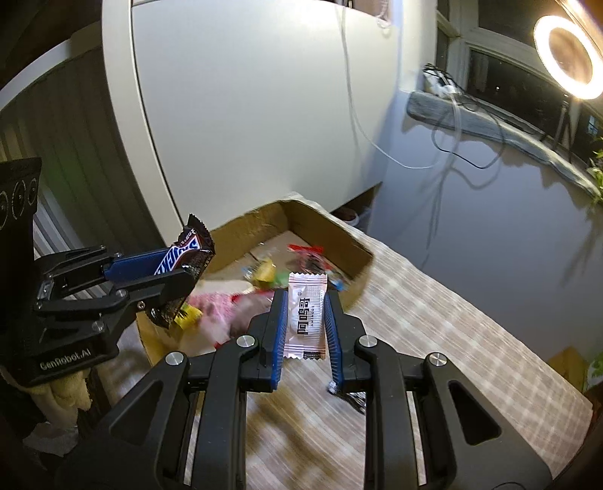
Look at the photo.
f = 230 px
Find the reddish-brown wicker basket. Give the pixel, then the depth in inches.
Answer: I can't spot any reddish-brown wicker basket.
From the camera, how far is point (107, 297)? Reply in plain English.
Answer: The range from the camera to point (107, 297) is 3 inches.
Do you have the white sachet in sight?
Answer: Yes
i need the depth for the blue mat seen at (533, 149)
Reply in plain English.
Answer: I can't answer that: there isn't a blue mat in the photo.
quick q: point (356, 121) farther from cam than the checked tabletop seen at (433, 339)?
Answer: Yes
